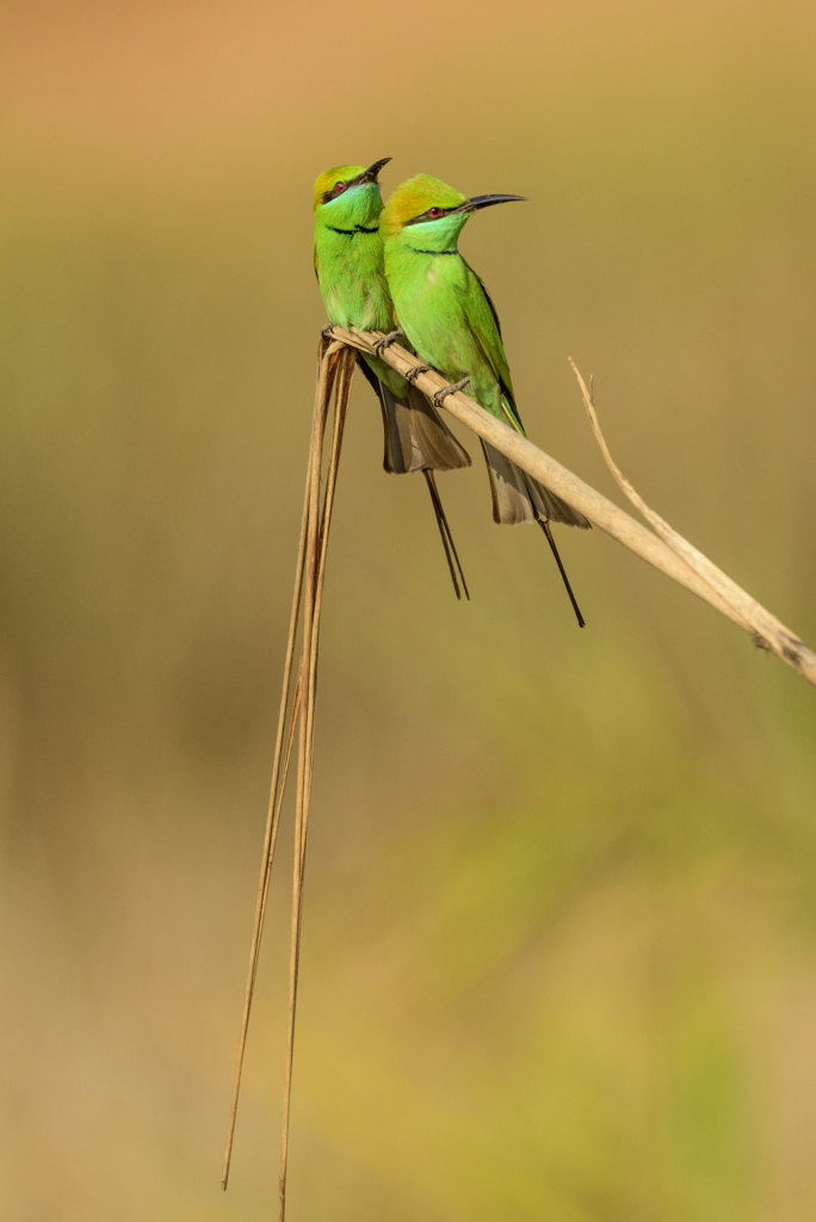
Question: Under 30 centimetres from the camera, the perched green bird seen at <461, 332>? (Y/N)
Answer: N.

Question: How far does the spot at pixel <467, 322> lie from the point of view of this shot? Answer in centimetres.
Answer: ~57.8 centimetres.

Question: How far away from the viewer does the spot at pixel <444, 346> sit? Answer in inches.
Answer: ~22.7 inches.

